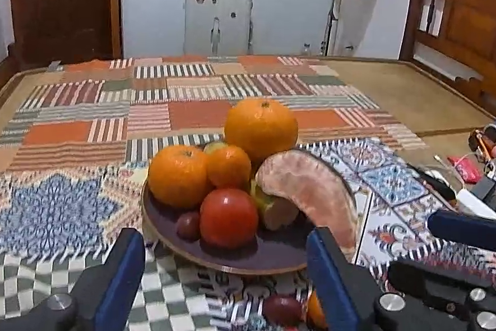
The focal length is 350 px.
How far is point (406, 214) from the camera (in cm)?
32.6
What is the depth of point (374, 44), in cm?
196.7
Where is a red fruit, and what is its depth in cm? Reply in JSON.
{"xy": [227, 214], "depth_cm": 25.3}
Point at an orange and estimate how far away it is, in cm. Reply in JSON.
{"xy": [177, 171], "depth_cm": 28.9}
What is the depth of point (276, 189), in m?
0.272
